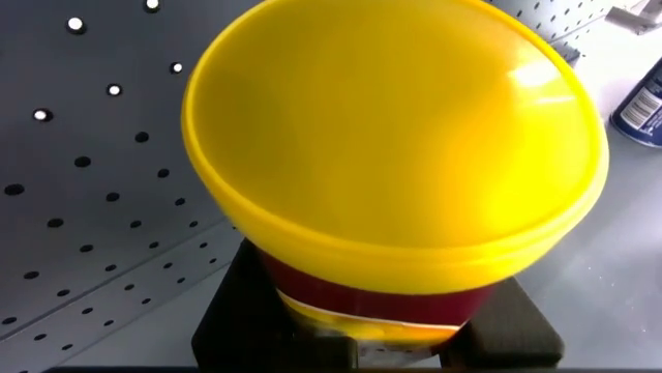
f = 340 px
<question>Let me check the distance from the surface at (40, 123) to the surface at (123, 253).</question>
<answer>9.3 cm</answer>
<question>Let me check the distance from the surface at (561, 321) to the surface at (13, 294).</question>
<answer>33.3 cm</answer>
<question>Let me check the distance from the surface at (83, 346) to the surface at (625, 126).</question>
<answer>50.2 cm</answer>
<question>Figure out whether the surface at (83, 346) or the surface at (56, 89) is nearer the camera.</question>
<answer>the surface at (56, 89)</answer>
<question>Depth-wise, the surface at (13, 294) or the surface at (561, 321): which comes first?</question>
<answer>the surface at (13, 294)</answer>
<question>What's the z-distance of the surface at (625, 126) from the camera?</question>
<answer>33.4 cm</answer>
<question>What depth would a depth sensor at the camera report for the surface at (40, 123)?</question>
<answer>14.1 cm</answer>
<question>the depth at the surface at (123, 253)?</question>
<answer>20.5 cm</answer>
